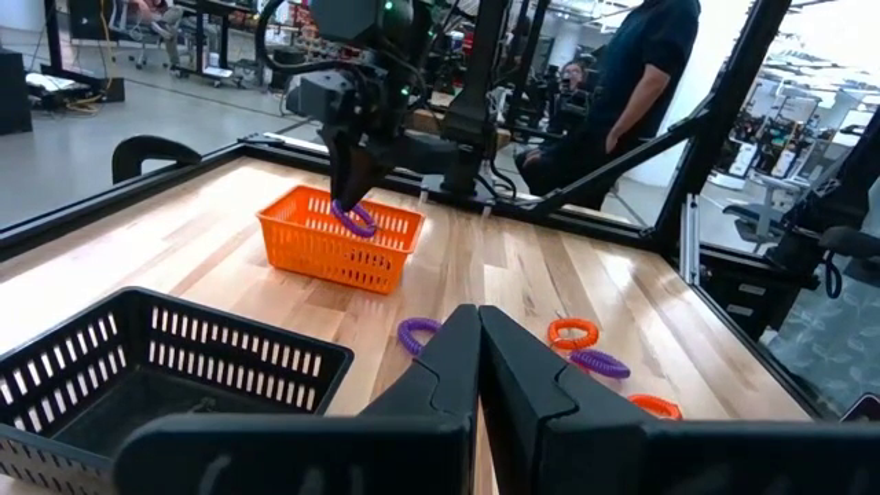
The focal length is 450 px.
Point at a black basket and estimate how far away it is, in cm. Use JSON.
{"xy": [151, 356], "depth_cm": 29.3}
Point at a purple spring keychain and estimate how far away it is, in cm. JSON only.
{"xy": [414, 323], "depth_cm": 40.6}
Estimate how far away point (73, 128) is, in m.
3.09
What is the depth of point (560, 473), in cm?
5.6
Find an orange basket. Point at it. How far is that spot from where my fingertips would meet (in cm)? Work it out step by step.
Where the fingertips would meet: pixel (484, 330), depth ~ 11.0 cm
Orange basket: pixel (312, 248), depth ~ 42.8 cm
Forward = object depth - fingertip depth = 42.8 - 11.0 = 31.8 cm
Right of the fingertips ~ -13.6 cm
Down from the fingertips ~ -2.3 cm
Straight-line distance = sqrt(forward**2 + right**2 + down**2) = sqrt(31.8**2 + (-13.6)**2 + (-2.3)**2) = 34.7 cm
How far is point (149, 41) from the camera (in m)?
4.24
